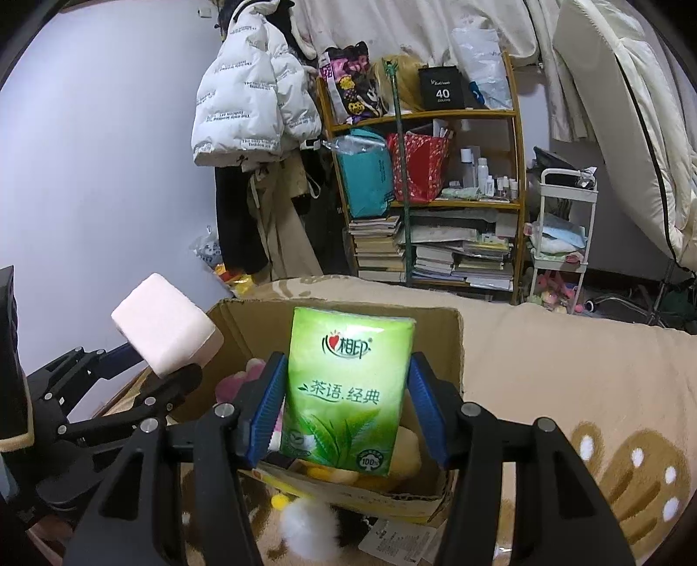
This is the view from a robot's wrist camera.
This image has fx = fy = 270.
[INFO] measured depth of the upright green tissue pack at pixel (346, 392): 0.104 m.
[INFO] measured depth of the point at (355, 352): 0.107 m.
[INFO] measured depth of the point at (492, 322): 0.336 m.
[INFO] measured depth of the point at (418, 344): 0.224 m.
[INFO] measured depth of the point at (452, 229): 0.953 m.
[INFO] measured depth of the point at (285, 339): 0.279 m.
